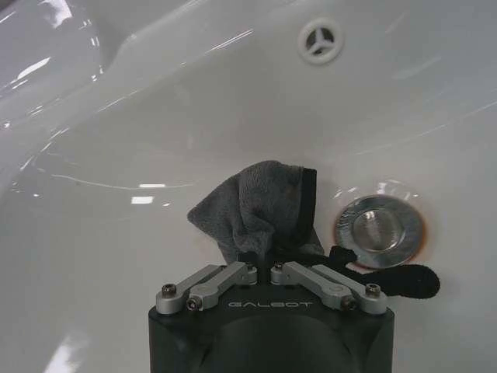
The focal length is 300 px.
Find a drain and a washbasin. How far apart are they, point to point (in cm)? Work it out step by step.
Drain: pixel (380, 227), depth: about 22.6 cm
Washbasin: pixel (147, 101), depth: about 23.5 cm
Gap in the image plane: about 20.3 cm
Depth gap = 23.5 - 22.6 = 0.9 cm
Total distance = sqrt(gap in the image plane^2 + depth gap^2) = sqrt(20.3^2 + 0.9^2) = 20.3 cm
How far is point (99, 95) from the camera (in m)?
0.246
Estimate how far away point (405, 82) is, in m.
0.207
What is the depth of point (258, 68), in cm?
21.2
